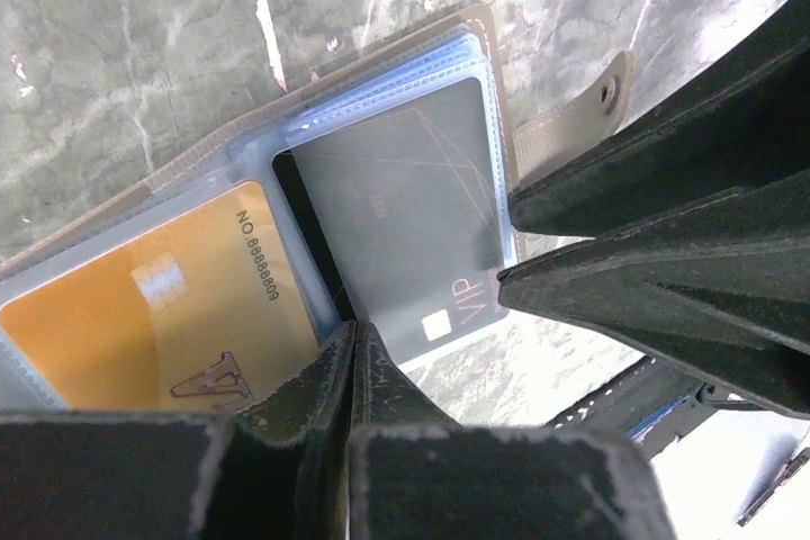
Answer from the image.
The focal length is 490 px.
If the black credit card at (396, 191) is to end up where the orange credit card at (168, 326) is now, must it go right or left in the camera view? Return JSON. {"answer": "left"}
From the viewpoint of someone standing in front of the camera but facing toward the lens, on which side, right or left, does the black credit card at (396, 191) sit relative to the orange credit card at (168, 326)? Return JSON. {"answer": "left"}
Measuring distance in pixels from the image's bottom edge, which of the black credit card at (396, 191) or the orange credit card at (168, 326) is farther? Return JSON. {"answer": "the black credit card"}
